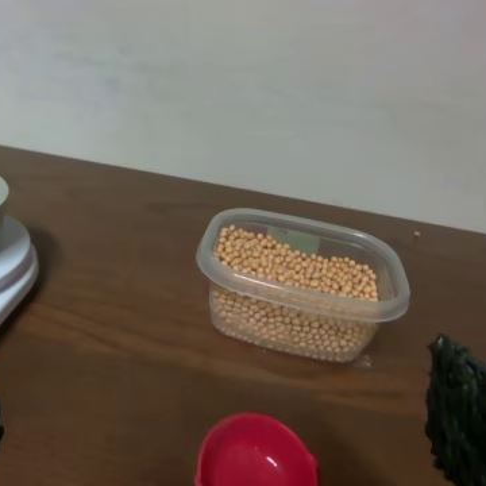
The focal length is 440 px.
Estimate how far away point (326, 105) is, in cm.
55.2
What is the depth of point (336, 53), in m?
0.522
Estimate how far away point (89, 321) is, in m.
0.355
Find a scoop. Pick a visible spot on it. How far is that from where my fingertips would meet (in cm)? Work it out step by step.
Where the fingertips would meet: pixel (197, 401), depth: about 9.5 cm
Scoop: pixel (254, 454), depth: about 25.3 cm
Forward = object depth - fingertip depth = 25.3 - 9.5 = 15.8 cm
Right of the fingertips: about 3.3 cm
Down from the fingertips: about 8.9 cm
Total distance = sqrt(forward^2 + right^2 + down^2) = sqrt(15.8^2 + 3.3^2 + 8.9^2) = 18.4 cm
